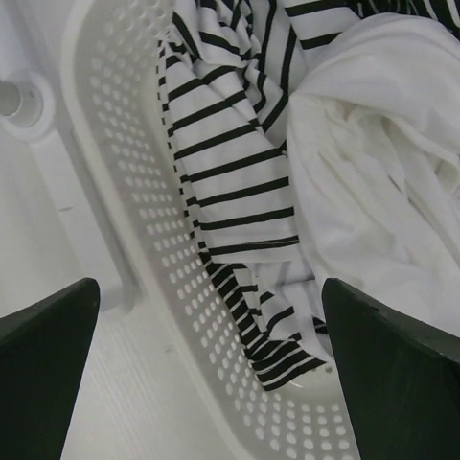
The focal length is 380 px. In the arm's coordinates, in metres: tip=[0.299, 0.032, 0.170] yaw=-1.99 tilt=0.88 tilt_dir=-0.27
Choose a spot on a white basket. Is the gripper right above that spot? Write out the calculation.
White basket: pixel (299, 421)
Where the gripper would land: (238, 262)
Gap right in the image ≈ 0.042 m
Gap up in the image ≈ -0.112 m
Image right, in the arm's axes = (cos(yaw), sin(yaw)) = (cos(-1.99), sin(-1.99)) = (-0.407, -0.913)
Image up, in the arm's axes = (-sin(yaw), cos(yaw)) = (0.913, -0.407)
Move = gap right × image right + gap up × image up = 0.042 × (-0.407, -0.913) + (-0.112) × (0.913, -0.407) = (-0.119, 0.007) m
Goal = tip + move = (0.299, 0.032) + (-0.119, 0.007) = (0.180, 0.039) m
Length of the move = √((-0.119)² + 0.007²) = 0.119 m
Lined up (within 0.02 m)? 0.119 ≥ 0.02, so no
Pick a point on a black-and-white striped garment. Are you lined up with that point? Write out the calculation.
Black-and-white striped garment: pixel (235, 57)
Where the gripper would land: (238, 262)
Gap right in the image ≈ -0.001 m
Gap up in the image ≈ 0.124 m
Image right, in the arm's axes = (cos(yaw), sin(yaw)) = (cos(-1.99), sin(-1.99)) = (-0.407, -0.913)
Image up, in the arm's axes = (-sin(yaw), cos(yaw)) = (0.913, -0.407)
Move = gap right × image right + gap up × image up = -0.001 × (-0.407, -0.913) + 0.124 × (0.913, -0.407) = (0.114, -0.050) m
Goal = tip + move = (0.299, 0.032) + (0.114, -0.050) = (0.413, -0.018) m
Length of the move = √(0.114² + (-0.050)²) = 0.124 m
Lined up (within 0.02 m)? 0.124 ≥ 0.02, so no
